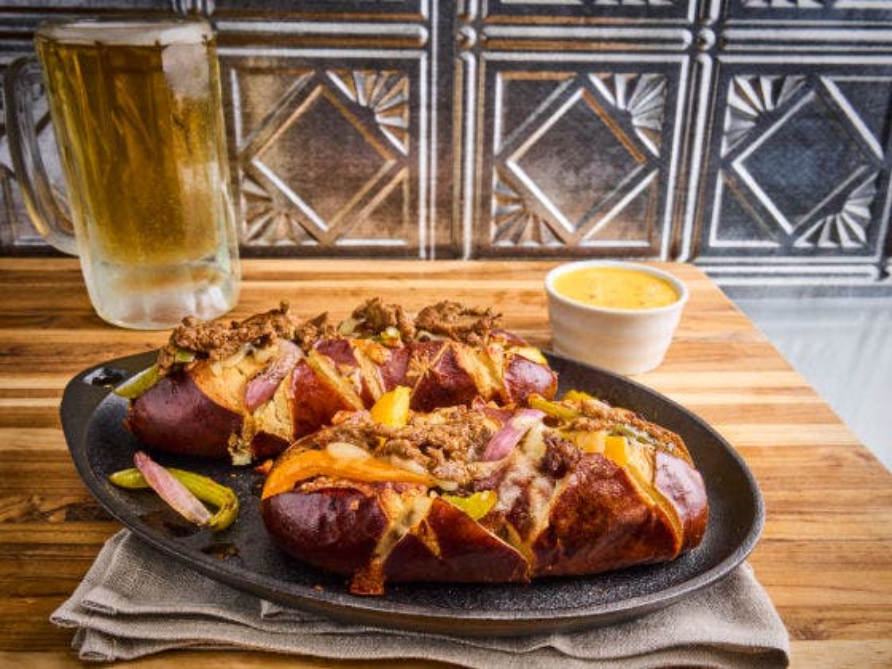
Prompt: What's the minimum gripper opening that fits around the glass beer mug at pixel x=131, y=164 (mm)?
Response: roughly 102 millimeters

Prompt: I'm about to grab the white ramekin at pixel x=614, y=325. How wide is it (mm)?
Response: 60 millimeters

Prompt: So how long's the glass beer mug at pixel x=131, y=164 (mm)?
Response: 154 millimeters, roughly.

Prompt: Along the viewing direction, how far away is the glass beer mug at pixel x=131, y=164 (mm)?
Response: It's about 632 millimeters away.

